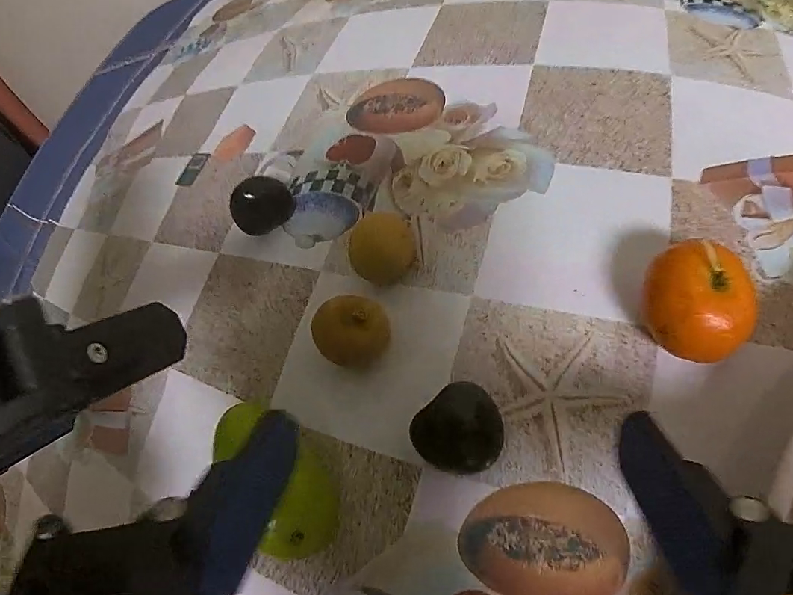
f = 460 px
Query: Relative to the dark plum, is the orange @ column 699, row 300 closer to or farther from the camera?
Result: closer
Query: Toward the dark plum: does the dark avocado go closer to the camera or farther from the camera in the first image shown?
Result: farther
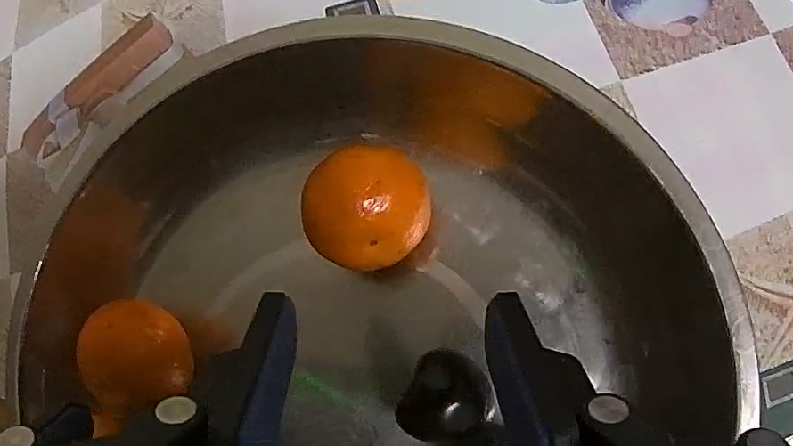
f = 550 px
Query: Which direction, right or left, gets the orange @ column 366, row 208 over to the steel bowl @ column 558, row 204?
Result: right
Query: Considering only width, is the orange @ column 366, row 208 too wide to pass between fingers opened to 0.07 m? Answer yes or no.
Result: no
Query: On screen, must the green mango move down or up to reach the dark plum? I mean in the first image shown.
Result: up
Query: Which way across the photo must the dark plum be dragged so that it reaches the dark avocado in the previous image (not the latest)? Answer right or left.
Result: right
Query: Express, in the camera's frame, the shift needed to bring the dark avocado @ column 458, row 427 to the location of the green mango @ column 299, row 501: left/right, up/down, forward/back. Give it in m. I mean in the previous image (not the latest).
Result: left by 0.046 m, then down by 0.023 m, then back by 0.005 m
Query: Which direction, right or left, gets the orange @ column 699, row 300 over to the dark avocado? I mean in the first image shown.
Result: left
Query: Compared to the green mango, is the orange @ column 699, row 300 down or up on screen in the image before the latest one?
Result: up
